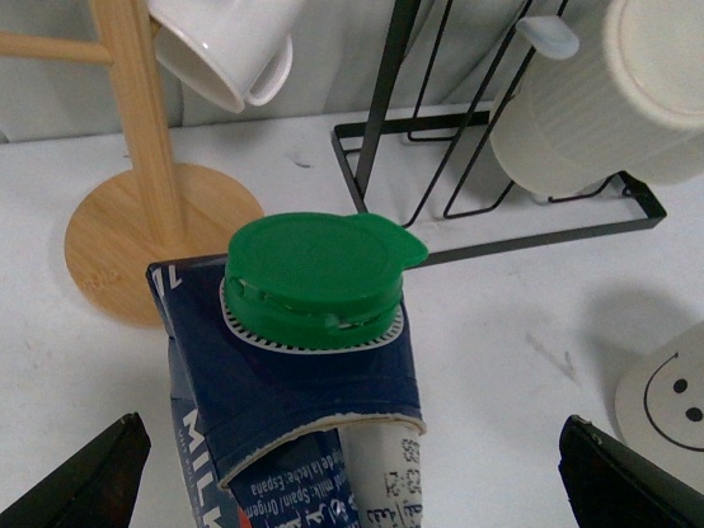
Query: which way in the cam pic up or down so the jaws face the cup at (225, 47)
Answer in a sentence.
Result: In the wrist camera image, pointing straight at the cup at (225, 47) requires the gripper to move up.
Query: Gripper needs to go left or right to reach the cup at (225, 47)? Answer in a sentence.
Result: In the photo, the cup at (225, 47) is found to the left of the gripper.
Query: how far forward must the claw go to be level with the cup at (225, 47)
No need to be exact. Answer in a sentence.
Result: Depth-wise, along the approach, the cup at (225, 47) lies in front of the fingers by 16 centimeters.
